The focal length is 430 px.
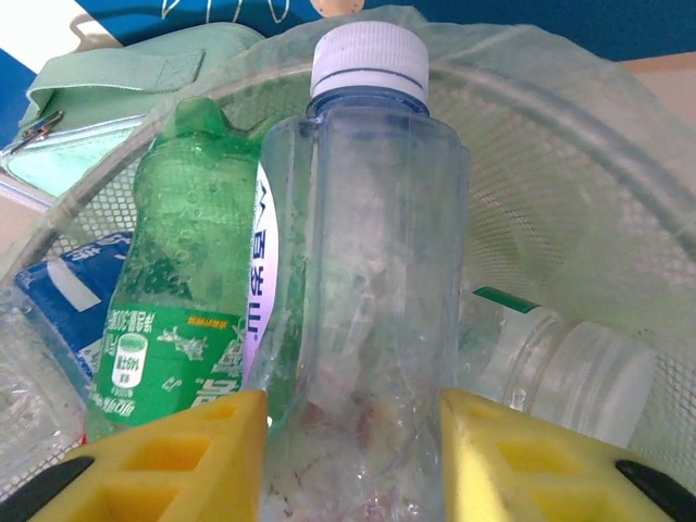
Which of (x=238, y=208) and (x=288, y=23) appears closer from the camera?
(x=238, y=208)

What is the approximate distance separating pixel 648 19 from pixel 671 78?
5.4cm

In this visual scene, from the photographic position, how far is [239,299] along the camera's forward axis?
11.9 cm

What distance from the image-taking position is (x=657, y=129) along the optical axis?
0.292 ft

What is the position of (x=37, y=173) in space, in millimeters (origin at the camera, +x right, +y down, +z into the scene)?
(-260, -74, 356)

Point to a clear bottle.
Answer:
(359, 240)

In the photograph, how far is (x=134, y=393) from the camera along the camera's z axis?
10.9 centimetres

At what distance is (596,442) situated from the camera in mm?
69

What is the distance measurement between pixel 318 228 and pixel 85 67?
0.304 metres

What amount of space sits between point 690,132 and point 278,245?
0.090m

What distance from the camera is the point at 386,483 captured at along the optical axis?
0.090 metres

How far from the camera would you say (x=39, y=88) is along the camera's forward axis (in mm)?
309

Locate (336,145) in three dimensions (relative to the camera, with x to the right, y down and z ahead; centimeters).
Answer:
(-0.2, -2.6, 9.7)

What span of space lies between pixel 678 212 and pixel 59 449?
230 mm

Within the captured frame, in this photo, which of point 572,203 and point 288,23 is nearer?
point 572,203

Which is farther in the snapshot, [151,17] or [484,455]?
[151,17]

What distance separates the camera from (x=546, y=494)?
58 mm

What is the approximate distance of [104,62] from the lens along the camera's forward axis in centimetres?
30.1
